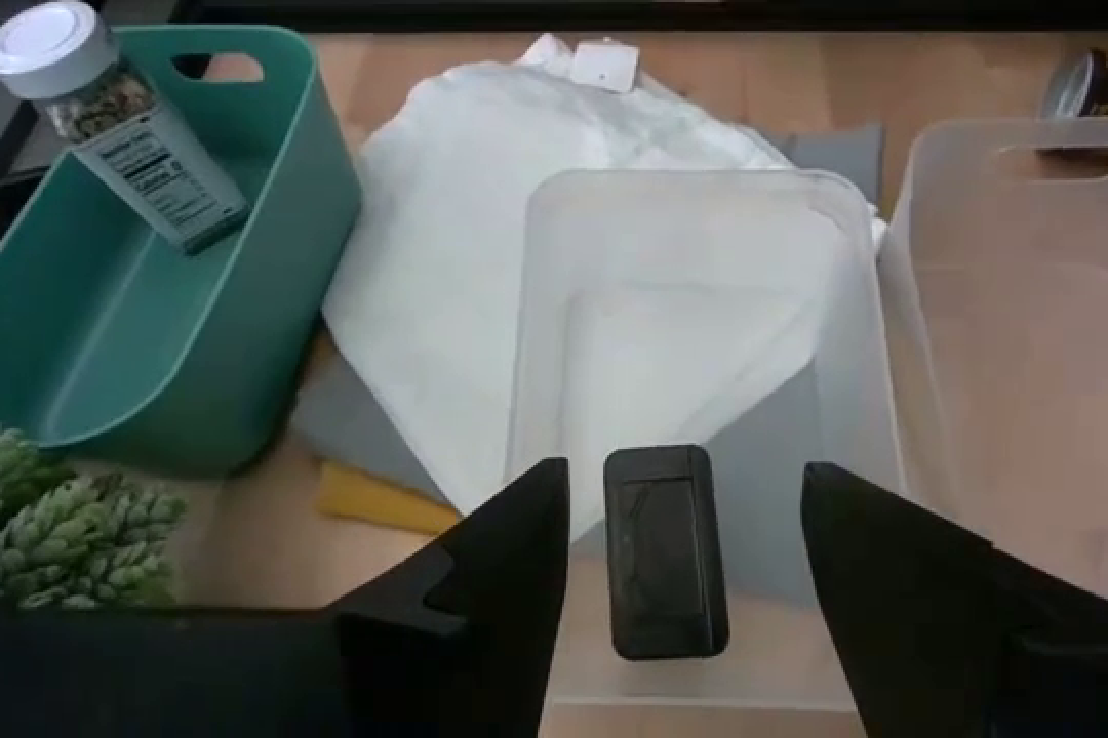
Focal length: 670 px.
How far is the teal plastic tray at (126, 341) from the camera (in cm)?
31.9
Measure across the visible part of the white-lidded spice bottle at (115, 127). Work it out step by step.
True size ≈ 4.3 cm
Edge pixels: (82, 161), (153, 90)
Size in pixels = √((153 − 82)² + (161 − 90)²) = 100 px
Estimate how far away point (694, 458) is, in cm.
19.1
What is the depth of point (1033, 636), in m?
0.056
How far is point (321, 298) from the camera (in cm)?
31.3
